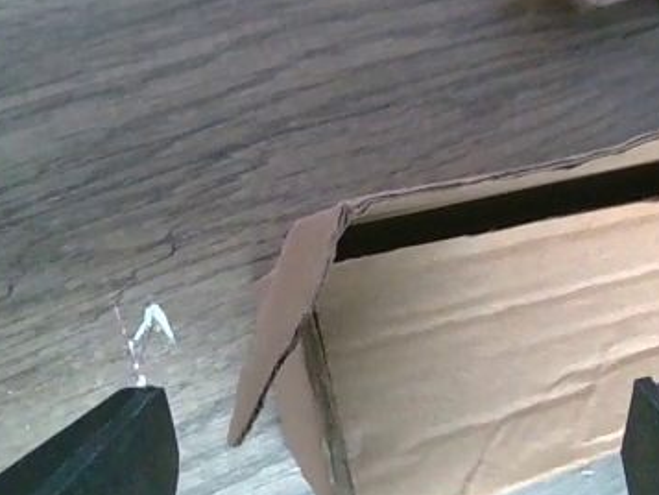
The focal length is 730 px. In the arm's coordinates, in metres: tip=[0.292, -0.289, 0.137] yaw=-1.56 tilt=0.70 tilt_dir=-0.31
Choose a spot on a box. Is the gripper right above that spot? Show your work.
Box: at (456, 333)
Spot straight below the gripper: (347, 400)
Offset right in the picture ≈ 0.021 m
Offset up in the picture ≈ 0.012 m
Picture right, in the arm's axes = (cos(yaw), sin(yaw)) = (cos(-1.56), sin(-1.56)) = (0.011, -1.000)
Picture up, in the arm's axes = (-sin(yaw), cos(yaw)) = (1.000, 0.011)
Move = offset right * picture right + offset up * picture up = 0.021 * (0.011, -1.000) + 0.012 * (1.000, 0.011) = (0.012, -0.021) m
Goal = tip + move = (0.292, -0.289) + (0.012, -0.021) = (0.304, -0.310) m
Distance to move = sqrt(0.012^2 + (-0.021)^2) = 0.024 m
Lined up (within 0.02 m)? 0.024 >= 0.02, so no
